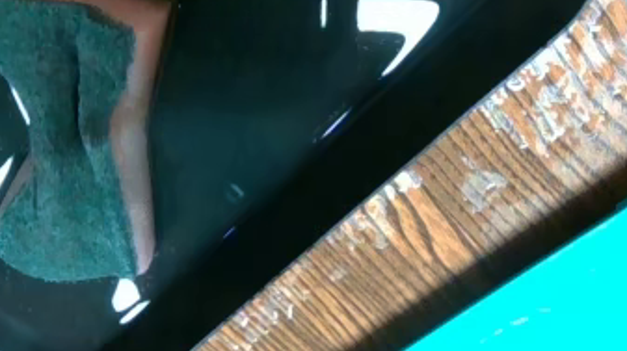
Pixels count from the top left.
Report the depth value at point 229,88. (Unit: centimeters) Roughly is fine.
20 centimeters
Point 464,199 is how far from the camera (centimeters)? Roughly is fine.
23 centimeters
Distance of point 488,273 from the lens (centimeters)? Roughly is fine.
25 centimeters
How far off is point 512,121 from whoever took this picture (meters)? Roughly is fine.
0.22 meters
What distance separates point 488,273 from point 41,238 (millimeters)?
170 millimeters
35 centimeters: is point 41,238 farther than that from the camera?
no
